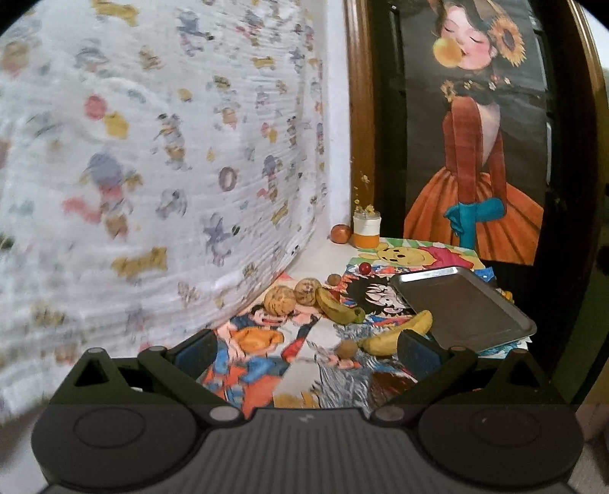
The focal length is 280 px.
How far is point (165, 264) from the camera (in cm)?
29.6
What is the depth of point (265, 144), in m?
0.443
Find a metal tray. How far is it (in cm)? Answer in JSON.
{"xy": [472, 316], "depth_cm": 44.8}
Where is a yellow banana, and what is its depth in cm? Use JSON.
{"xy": [339, 312], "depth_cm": 44.6}
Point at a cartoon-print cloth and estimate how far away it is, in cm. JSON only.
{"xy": [161, 134], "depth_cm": 25.8}
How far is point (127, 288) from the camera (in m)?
0.251
